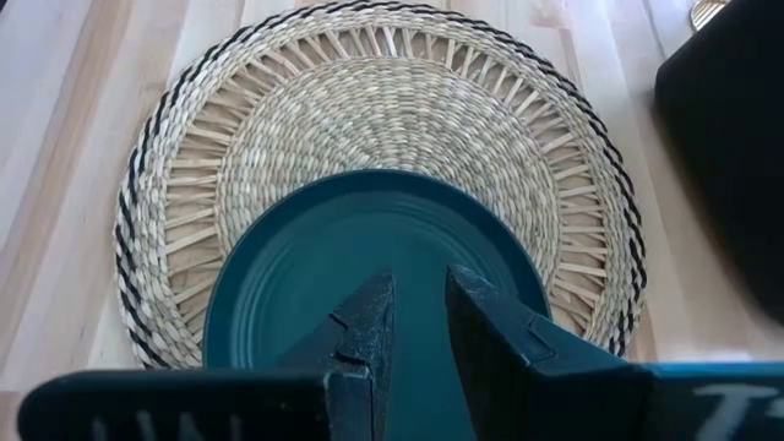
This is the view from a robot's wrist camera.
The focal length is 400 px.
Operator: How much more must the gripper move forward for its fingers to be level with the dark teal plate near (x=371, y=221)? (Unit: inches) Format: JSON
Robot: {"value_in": 6.0}
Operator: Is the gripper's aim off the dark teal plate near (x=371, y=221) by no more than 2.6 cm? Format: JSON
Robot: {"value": false}
